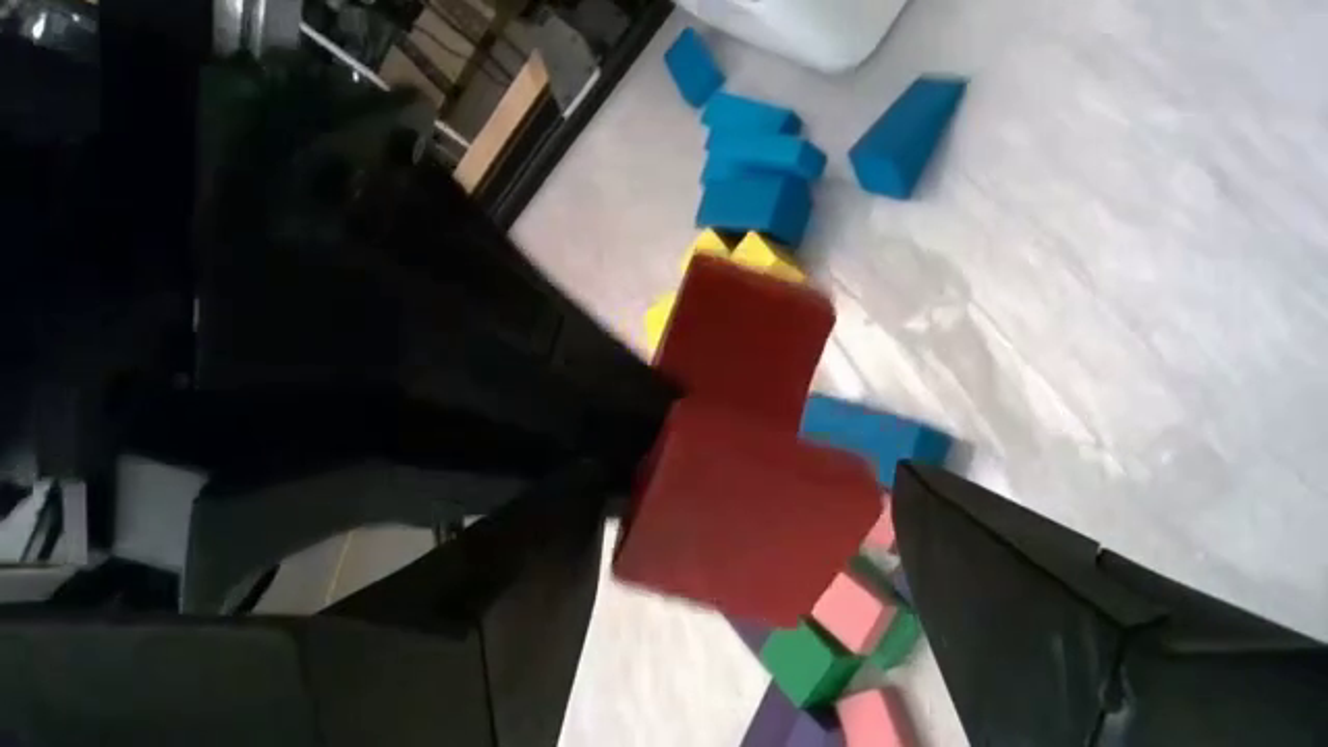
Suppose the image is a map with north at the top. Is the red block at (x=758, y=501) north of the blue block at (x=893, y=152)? no
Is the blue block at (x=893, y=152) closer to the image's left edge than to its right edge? no
